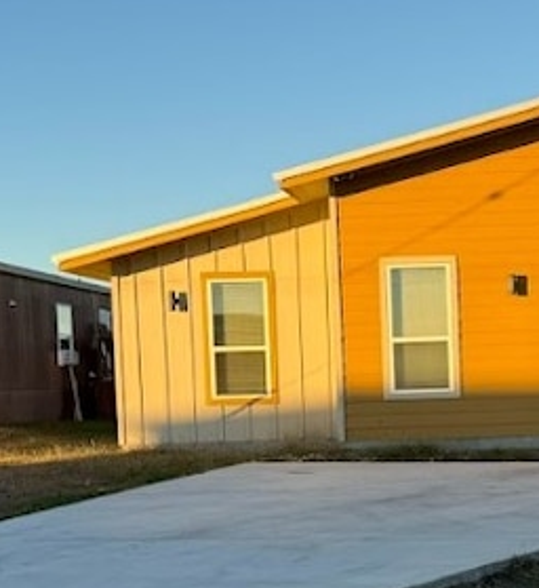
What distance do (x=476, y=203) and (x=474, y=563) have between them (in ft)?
24.0

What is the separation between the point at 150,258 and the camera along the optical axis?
14164 mm

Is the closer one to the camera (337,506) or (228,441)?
(337,506)

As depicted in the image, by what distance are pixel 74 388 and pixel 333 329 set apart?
1428 centimetres

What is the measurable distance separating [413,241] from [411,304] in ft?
2.17

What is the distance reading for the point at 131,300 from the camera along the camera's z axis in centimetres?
1419

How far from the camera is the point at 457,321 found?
43.6 feet

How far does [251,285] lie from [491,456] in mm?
3315

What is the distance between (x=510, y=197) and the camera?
43.6ft

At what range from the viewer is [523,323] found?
521 inches

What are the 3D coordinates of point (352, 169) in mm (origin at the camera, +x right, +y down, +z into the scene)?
(844, -1254, 13056)

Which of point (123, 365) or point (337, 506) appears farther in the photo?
point (123, 365)

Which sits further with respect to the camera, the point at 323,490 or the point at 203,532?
the point at 323,490

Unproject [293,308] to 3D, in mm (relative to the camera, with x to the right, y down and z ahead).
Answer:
(270, 173, 14147)

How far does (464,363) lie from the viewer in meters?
13.3

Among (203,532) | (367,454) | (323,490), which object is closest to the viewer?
(203,532)

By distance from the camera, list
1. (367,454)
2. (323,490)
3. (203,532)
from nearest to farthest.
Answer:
(203,532), (323,490), (367,454)

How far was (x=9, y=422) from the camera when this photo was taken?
23.7m

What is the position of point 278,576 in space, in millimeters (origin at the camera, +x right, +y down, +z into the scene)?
(51, 1459, 6389)

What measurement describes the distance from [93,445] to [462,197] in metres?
5.78

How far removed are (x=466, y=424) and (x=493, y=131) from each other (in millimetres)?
3029

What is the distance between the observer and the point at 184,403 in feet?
46.8

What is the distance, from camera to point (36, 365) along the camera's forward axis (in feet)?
83.6
